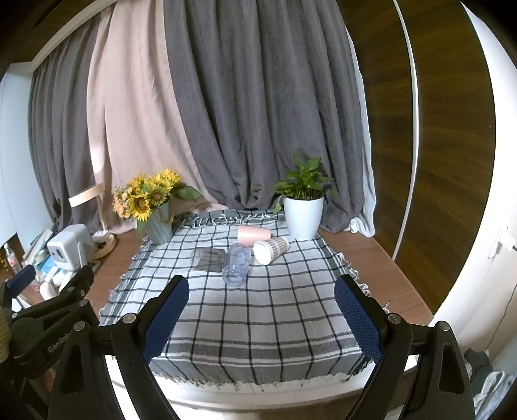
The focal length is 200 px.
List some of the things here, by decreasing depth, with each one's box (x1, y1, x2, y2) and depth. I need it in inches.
green plant white pot: [144, 202, 173, 245], 27.2 in
white desk lamp: [69, 183, 116, 259], 27.0 in
pink cup: [237, 225, 271, 247], 25.1 in
white patterned cup: [253, 237, 289, 265], 22.4 in
gray curtain: [164, 0, 364, 232], 21.9 in
sunflower bouquet vase: [113, 169, 201, 245], 21.6 in
clear plastic bottle: [222, 243, 251, 287], 19.3 in
plaid tablecloth: [100, 210, 368, 385], 15.5 in

